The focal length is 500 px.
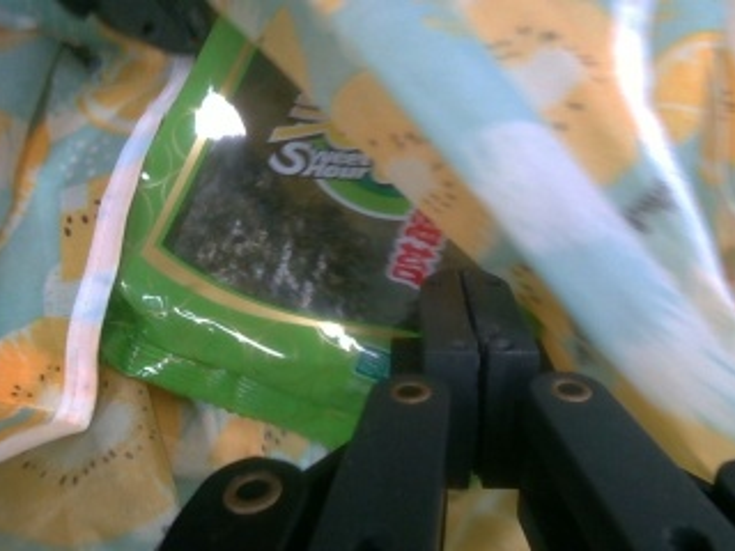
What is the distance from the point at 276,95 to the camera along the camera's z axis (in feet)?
0.40

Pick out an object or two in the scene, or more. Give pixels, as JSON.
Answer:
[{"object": "bag strap", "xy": [547, 196]}]

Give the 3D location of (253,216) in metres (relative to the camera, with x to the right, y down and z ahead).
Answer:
(-0.027, -0.014, 0.122)

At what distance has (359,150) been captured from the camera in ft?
0.40

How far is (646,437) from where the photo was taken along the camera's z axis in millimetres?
57

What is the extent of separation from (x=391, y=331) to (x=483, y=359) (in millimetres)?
28

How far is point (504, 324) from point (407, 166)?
0.04 meters

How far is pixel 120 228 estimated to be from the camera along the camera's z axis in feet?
0.38

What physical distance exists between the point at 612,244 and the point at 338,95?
6.6cm

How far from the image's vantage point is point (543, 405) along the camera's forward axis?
0.07 m

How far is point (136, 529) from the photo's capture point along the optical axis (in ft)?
0.34

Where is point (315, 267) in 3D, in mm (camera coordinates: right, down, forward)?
(-12, -2, 121)

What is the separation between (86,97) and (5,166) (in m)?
0.02

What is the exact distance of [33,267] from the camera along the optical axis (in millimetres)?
118

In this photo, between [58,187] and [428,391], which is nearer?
[428,391]

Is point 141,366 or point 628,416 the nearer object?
point 628,416

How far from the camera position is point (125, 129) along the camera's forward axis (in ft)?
0.41
